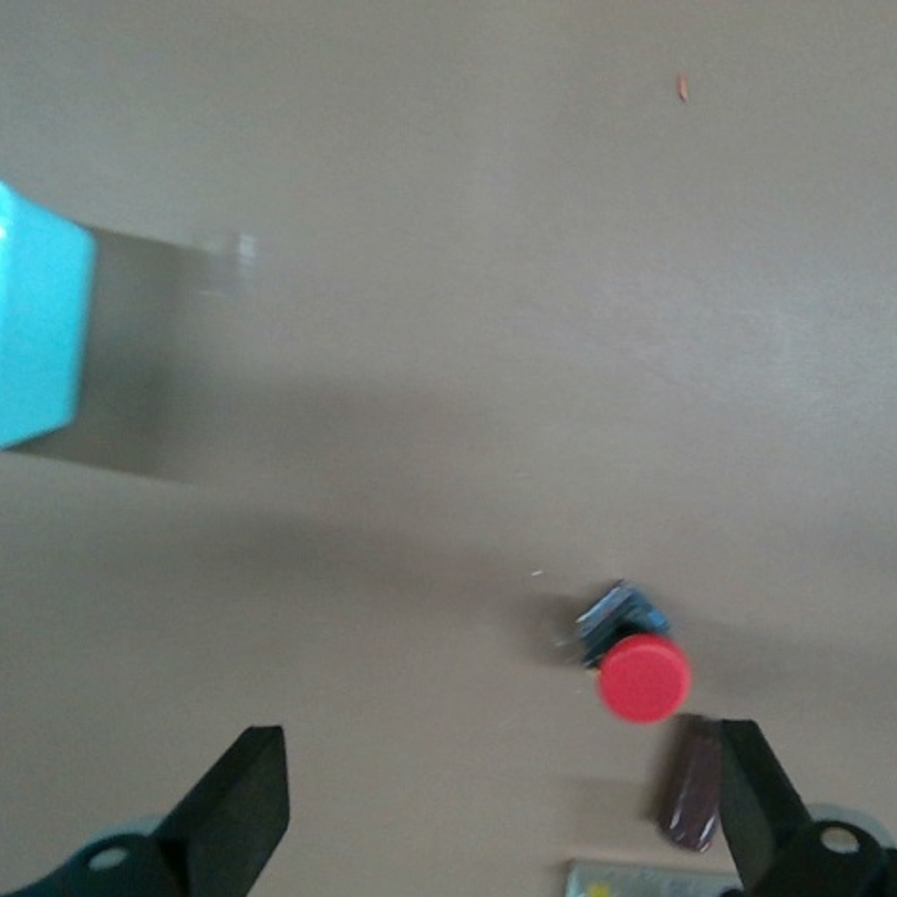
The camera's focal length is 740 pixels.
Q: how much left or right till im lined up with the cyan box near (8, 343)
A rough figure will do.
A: 0.20 meters left
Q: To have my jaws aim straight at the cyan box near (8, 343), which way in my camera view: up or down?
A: Up
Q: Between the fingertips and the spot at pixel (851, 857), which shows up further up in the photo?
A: The fingertips
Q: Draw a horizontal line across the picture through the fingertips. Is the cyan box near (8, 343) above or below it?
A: Above
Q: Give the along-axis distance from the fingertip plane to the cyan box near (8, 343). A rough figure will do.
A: Around 0.13 meters
